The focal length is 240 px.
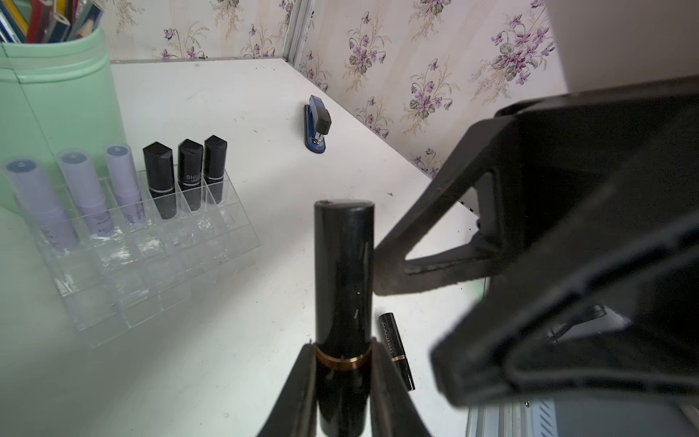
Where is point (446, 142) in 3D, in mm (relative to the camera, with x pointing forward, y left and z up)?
(666, -274, 185)

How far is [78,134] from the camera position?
0.635 ft

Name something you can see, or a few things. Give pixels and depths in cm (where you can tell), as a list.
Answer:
- black lipstick (344, 273): 7.4 cm
- organizer (151, 287)

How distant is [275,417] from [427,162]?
0.726 m

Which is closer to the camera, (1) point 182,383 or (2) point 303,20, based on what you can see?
(1) point 182,383

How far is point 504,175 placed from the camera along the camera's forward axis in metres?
0.092

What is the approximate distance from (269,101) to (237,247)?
350 mm

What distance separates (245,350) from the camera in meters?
0.236

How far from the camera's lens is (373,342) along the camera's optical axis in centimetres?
9.2

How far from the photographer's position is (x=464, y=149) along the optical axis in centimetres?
9.7

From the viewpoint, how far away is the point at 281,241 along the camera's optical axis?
1.071 feet

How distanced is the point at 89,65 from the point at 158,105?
0.227 m

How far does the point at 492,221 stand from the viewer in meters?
0.102

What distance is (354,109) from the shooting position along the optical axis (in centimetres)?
75.1

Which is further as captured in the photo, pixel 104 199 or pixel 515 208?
pixel 104 199

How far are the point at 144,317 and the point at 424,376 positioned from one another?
0.302 m

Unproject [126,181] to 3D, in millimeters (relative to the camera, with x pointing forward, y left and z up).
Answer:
(190, 170, 25)
